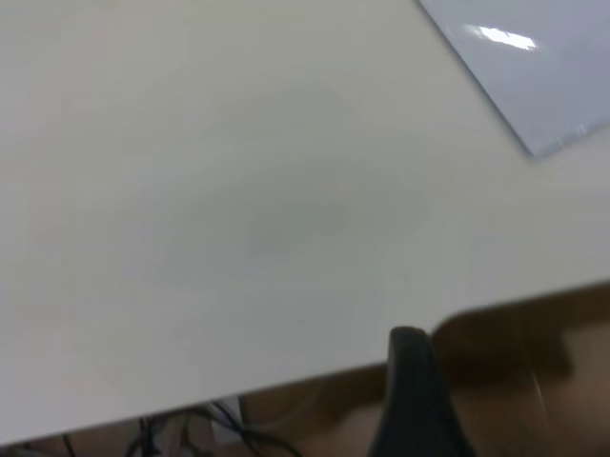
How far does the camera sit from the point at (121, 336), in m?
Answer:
0.469
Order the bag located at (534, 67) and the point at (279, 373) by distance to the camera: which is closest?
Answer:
point at (279, 373)
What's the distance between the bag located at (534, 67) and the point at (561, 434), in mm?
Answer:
943
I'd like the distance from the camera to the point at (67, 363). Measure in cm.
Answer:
46.4
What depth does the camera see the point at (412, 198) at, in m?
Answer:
0.494
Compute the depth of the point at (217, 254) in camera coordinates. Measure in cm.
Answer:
48.6
